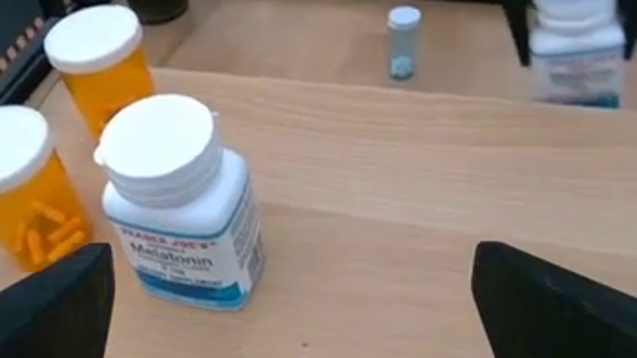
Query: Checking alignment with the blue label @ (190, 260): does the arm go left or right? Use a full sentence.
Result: Compared with the jaws, the blue label @ (190, 260) is off to the left.
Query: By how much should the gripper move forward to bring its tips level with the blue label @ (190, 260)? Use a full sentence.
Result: In the pointing direction, the distance still to close between the jaws and the blue label @ (190, 260) is 9.7 centimeters.
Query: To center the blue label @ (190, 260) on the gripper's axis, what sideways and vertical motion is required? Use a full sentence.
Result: Aligning the claw with the blue label @ (190, 260) in gripper coordinates takes 2.7 centimeters left and 5.1 centimeters down.
